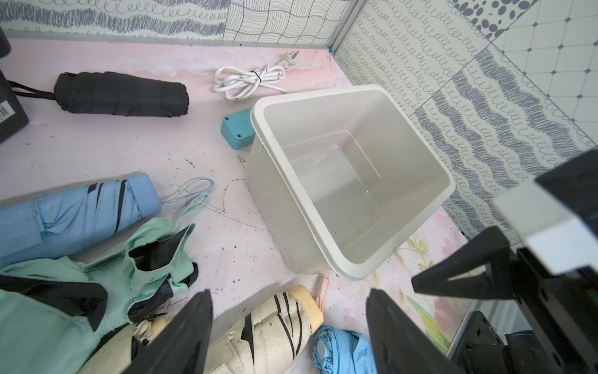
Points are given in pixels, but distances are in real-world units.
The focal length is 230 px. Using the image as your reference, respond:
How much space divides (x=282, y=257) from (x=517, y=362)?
33.7cm

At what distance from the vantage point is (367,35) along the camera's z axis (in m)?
0.679

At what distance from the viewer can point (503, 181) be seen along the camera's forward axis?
1.812 feet

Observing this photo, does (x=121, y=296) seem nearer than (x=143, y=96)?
Yes

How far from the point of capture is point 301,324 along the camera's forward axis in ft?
0.912

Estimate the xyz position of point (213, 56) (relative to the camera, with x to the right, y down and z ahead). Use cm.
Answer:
(-18.4, -26.3, 46.7)

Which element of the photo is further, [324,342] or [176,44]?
[176,44]

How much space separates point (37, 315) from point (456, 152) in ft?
2.498

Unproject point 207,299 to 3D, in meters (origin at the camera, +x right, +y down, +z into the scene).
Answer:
(-0.037, 0.043, 0.093)

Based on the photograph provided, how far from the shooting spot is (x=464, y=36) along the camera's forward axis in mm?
516

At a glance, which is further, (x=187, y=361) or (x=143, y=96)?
(x=143, y=96)

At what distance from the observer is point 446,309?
447 millimetres

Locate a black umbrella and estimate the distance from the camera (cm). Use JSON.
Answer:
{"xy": [117, 95], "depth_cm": 29.3}

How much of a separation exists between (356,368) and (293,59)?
0.566 meters

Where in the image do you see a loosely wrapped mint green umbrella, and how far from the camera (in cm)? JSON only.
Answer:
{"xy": [41, 312], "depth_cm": 15.6}

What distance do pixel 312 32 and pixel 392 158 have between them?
1.545 feet

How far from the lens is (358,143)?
477 mm

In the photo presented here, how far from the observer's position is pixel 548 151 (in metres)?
0.483

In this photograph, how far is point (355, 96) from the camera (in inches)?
15.07
